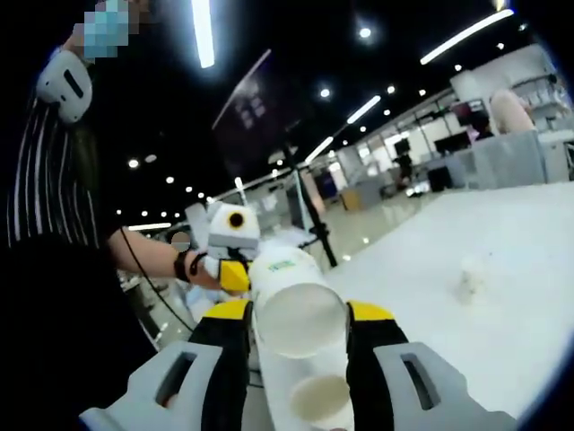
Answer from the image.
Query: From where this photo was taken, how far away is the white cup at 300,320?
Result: 0.10 m
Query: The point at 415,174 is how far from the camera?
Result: 4.04 m
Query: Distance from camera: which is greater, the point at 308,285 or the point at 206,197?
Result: the point at 206,197
